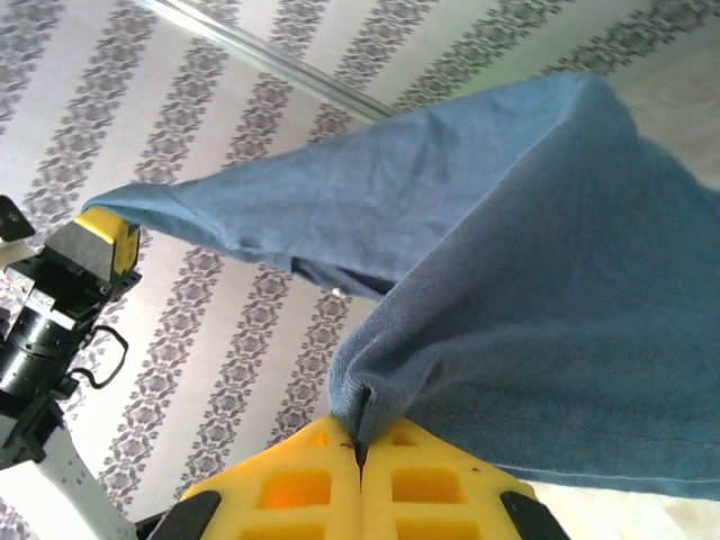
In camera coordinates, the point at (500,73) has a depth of 72.6 cm.
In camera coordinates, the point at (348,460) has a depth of 7.2 cm.
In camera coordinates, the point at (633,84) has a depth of 63.9 cm.
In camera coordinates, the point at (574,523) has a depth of 48.6 cm.
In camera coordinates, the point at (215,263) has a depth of 84.3 cm.
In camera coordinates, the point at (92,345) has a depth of 76.9 cm.
